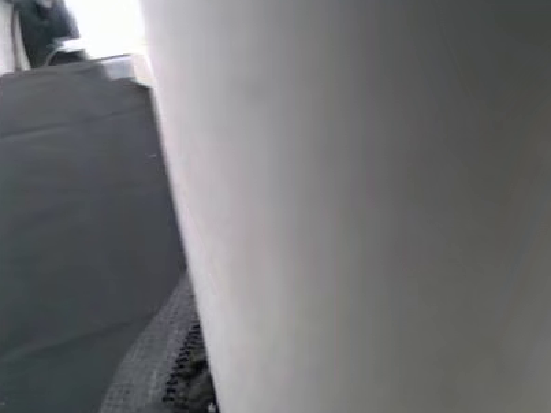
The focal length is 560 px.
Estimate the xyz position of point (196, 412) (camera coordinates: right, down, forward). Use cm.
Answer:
(-0.9, 2.3, 6.3)

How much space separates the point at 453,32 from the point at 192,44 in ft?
0.07

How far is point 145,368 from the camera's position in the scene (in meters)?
0.07

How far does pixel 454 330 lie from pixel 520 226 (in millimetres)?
12

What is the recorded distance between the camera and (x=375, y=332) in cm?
5.2

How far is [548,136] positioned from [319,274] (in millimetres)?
23

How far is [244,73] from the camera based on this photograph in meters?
0.04

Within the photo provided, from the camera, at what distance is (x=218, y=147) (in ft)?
0.16

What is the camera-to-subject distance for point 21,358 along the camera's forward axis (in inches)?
12.68

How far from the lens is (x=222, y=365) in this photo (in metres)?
0.06

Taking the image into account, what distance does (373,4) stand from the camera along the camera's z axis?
0.125 feet

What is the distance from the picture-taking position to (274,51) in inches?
1.66

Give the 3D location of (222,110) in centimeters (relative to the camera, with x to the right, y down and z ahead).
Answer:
(-0.5, -0.8, 4.8)

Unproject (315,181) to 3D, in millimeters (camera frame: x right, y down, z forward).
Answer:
(3, -2, 46)

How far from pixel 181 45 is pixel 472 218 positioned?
0.093 feet

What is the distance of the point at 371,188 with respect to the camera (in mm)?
45
